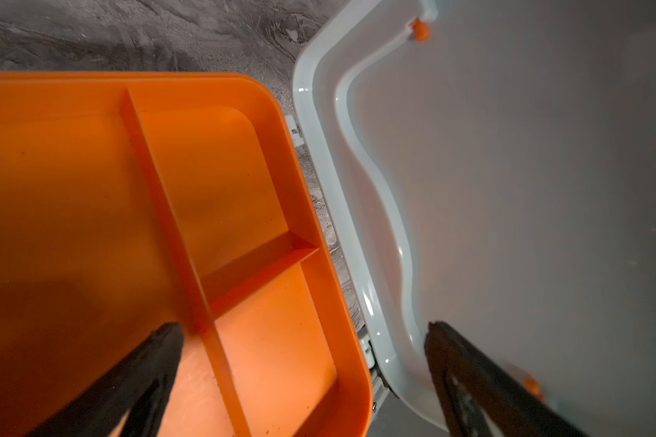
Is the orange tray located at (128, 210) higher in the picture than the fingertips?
yes
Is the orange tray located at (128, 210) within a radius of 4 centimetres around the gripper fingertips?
no
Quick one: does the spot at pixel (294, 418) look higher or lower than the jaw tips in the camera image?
lower
